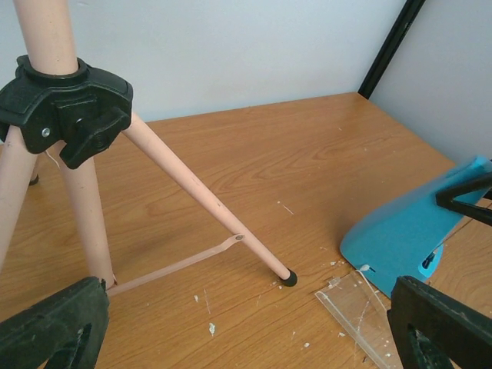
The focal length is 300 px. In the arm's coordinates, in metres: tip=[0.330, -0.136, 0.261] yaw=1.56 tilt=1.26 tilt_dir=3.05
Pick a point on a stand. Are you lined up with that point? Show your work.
Stand: pixel (58, 100)
Spot straight below the gripper: below the image
Error right in the image ≈ -0.090 m
Error up in the image ≈ 0.080 m
Image right, in the arm's axes = (cos(yaw), sin(yaw)) = (cos(1.56), sin(1.56)) = (0.011, 1.000)
Image up, in the arm's axes = (-sin(yaw), cos(yaw)) = (-1.000, 0.011)
Move = error right * image right + error up * image up = -0.090 * (0.011, 1.000) + 0.080 * (-1.000, 0.011) = (-0.081, -0.089) m
Goal = tip + move = (0.330, -0.136) + (-0.081, -0.089) = (0.249, -0.225) m
Distance to move = sqrt((-0.081)^2 + (-0.089)^2) = 0.120 m
Lined up (within 0.02 m)? 0.120 >= 0.02, so no
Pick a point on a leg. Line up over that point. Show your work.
Leg: pixel (139, 132)
Spot straight below the gripper: below the image
Error right in the image ≈ -0.059 m
Error up in the image ≈ 0.098 m
Image right, in the arm's axes = (cos(yaw), sin(yaw)) = (cos(1.56), sin(1.56)) = (0.011, 1.000)
Image up, in the arm's axes = (-sin(yaw), cos(yaw)) = (-1.000, 0.011)
Move = error right * image right + error up * image up = -0.059 * (0.011, 1.000) + 0.098 * (-1.000, 0.011) = (-0.099, -0.058) m
Goal = tip + move = (0.330, -0.136) + (-0.099, -0.058) = (0.231, -0.194) m
Distance to move = sqrt((-0.099)^2 + (-0.058)^2) = 0.115 m
Lined up before the move (within 0.02 m)? 0.115 >= 0.02, so no
